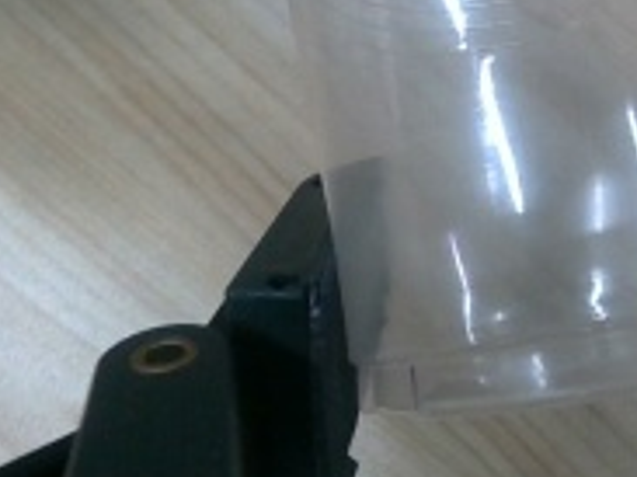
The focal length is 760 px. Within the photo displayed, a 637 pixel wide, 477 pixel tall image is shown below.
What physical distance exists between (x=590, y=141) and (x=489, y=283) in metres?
0.017

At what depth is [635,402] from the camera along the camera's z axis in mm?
151

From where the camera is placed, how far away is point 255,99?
0.558ft

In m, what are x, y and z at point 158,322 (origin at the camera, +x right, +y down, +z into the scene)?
(-0.031, 0.016, 0.164)

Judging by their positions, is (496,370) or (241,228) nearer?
(496,370)

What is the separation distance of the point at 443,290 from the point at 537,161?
0.016 metres

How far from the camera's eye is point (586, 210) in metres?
0.071

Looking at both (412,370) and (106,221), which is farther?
(106,221)

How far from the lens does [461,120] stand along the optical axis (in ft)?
0.241

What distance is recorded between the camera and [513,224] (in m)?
0.072

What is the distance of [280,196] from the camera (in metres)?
0.166

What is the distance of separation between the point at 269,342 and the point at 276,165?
0.096 meters

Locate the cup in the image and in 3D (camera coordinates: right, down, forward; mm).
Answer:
[541,85], at (22, -15, 71)

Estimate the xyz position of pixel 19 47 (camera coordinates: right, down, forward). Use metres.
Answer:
(-0.063, -0.042, 0.177)

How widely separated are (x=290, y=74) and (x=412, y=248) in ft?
0.336

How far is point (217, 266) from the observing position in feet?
0.541

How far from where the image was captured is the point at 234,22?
0.174m
